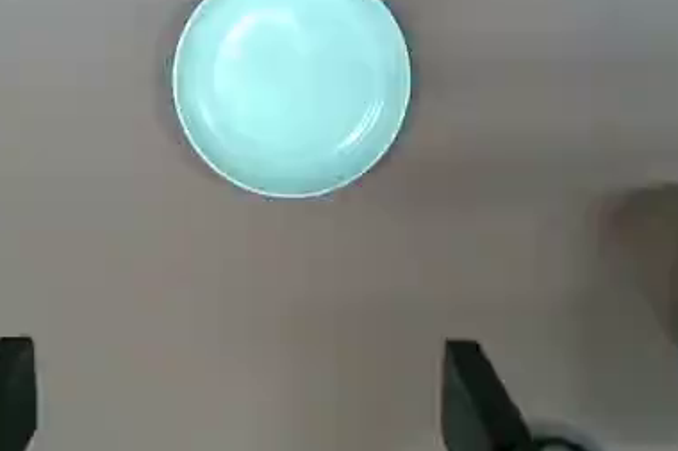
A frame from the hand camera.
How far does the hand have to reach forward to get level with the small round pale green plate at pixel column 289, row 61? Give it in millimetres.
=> Roughly 444 mm ahead of the tips.
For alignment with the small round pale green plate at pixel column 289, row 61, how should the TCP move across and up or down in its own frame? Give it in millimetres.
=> You'd move 9 mm right and 50 mm up.
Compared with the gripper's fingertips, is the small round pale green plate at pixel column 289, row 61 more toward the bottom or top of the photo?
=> The small round pale green plate at pixel column 289, row 61 is nearer the top of the photo than the gripper's fingertips.
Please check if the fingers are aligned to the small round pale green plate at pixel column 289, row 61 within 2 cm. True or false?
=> False
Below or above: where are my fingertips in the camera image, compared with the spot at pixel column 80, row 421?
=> In the camera image, the fingertips are above the spot at pixel column 80, row 421.
